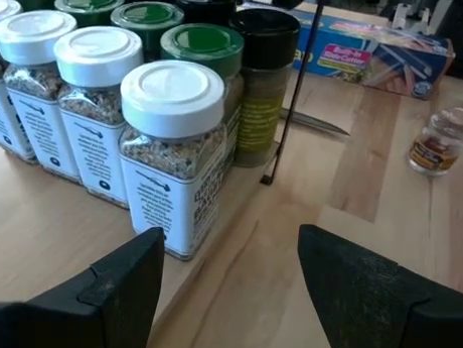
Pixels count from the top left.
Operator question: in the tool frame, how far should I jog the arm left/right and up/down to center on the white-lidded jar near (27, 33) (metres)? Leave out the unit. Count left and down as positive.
(0.100, -0.071)
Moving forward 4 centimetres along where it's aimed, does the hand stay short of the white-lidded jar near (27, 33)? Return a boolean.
True
